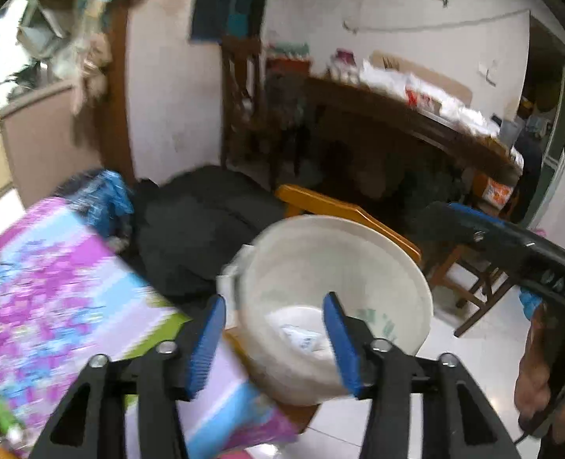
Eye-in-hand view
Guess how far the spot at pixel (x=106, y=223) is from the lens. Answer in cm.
Looks like 75 centimeters.
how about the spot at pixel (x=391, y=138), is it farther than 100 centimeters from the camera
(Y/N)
N.
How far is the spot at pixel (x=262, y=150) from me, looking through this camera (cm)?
The spot at pixel (x=262, y=150) sits about 173 centimeters away.
